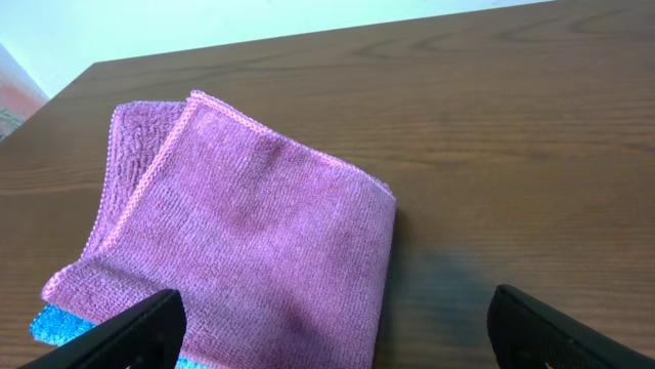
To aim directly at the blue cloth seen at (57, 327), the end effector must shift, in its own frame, down.
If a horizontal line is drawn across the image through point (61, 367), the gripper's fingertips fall above it.
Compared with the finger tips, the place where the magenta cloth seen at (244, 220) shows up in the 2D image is higher.
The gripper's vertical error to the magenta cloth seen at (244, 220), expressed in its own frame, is 0.020 m down.
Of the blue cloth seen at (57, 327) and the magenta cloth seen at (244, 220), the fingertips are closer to the magenta cloth.
